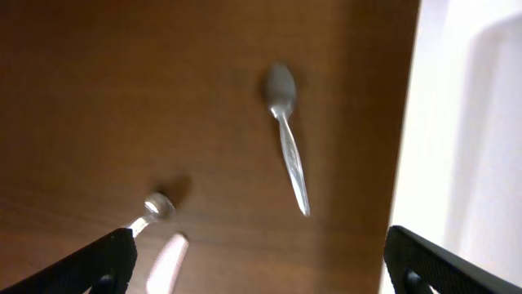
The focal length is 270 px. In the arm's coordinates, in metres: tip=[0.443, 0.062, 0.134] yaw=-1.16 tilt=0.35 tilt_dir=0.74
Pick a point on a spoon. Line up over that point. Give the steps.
Spoon: pixel (281, 92)
Going straight down, the gripper lands at: (280, 166)
Error right in the picture ~ 0.000 m
Error up in the picture ~ 0.063 m
Picture right, in the arm's axes = (cos(yaw), sin(yaw)) = (cos(-1.16), sin(-1.16)) = (0.399, -0.917)
Picture up, in the arm's axes = (-sin(yaw), cos(yaw)) = (0.917, 0.399)
Move = error right * picture right + error up * picture up = 0.000 * (0.399, -0.917) + 0.063 * (0.917, 0.399) = (0.058, 0.025) m
New position = tip + move = (0.443, 0.062) + (0.058, 0.025) = (0.501, 0.087) m
Length of the move = sqrt(0.058**2 + 0.025**2) = 0.063 m
Lined up already (within 0.02 m)? 0.063 >= 0.02, so no
